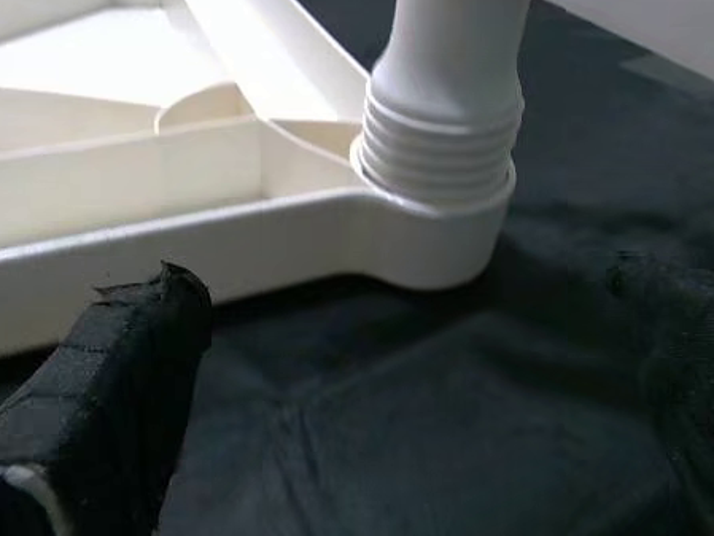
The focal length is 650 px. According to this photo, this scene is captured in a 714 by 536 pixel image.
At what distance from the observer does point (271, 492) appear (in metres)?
0.17

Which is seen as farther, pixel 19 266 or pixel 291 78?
pixel 291 78

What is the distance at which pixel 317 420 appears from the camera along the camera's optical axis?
190 millimetres

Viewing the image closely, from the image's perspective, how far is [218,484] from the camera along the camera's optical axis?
17.4cm

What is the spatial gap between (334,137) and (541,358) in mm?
111

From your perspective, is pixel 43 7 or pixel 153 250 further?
pixel 43 7

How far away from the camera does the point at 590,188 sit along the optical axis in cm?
28.7

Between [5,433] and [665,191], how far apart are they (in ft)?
0.95

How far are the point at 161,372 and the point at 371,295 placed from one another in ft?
0.49

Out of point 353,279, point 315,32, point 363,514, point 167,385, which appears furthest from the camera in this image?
point 315,32

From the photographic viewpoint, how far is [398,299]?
22.7cm

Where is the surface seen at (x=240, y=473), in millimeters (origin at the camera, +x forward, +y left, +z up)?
(176, 31, -55)

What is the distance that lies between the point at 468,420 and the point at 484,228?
6.8 cm

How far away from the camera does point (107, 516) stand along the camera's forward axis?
0.07 m

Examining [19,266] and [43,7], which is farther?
[43,7]

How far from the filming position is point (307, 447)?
0.18 meters

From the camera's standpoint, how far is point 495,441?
0.615ft

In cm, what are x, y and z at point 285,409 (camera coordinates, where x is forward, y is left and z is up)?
(19.2, 2.1, -4.1)

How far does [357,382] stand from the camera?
0.657 feet

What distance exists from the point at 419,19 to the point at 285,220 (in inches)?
2.95

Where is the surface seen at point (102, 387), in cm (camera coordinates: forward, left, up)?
(6.9, 2.7, -1.2)

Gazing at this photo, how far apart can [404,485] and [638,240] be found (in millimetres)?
148

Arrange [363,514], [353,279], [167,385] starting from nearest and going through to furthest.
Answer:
[167,385], [363,514], [353,279]
